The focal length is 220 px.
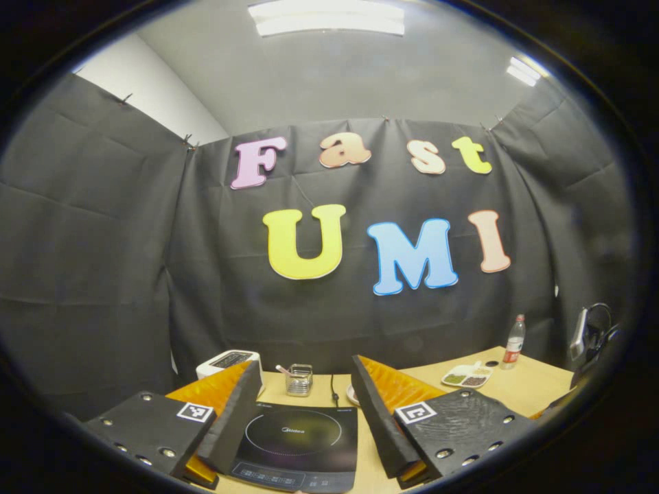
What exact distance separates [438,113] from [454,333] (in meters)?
2.674

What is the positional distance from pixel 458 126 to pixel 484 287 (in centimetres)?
117.4

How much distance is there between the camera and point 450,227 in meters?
0.886

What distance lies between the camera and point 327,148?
3.368 feet

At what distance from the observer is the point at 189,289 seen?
0.851 m

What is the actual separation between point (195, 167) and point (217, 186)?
26.6 cm

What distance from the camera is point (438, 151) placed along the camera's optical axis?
3.286ft

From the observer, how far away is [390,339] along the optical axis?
0.800 metres

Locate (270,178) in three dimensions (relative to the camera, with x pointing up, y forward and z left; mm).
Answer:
(384, 991, 279)

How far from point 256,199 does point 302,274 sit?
1.493 ft

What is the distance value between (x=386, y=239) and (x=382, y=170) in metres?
0.386

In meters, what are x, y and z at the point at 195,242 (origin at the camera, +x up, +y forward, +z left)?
(0.026, 0.896, 0.630)

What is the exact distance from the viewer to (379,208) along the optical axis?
3.025 ft

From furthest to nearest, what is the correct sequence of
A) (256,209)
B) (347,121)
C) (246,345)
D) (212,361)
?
(347,121), (256,209), (246,345), (212,361)

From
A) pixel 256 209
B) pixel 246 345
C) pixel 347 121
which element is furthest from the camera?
pixel 347 121

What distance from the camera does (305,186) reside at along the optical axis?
0.965 m

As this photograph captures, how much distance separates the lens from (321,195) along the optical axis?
37.30 inches

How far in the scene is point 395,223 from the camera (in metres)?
0.902

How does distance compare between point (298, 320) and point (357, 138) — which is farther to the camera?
point (357, 138)

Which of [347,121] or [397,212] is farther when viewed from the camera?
[347,121]

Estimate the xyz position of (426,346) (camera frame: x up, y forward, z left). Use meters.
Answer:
(-0.469, 0.777, -0.423)

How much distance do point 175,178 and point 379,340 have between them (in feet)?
4.624
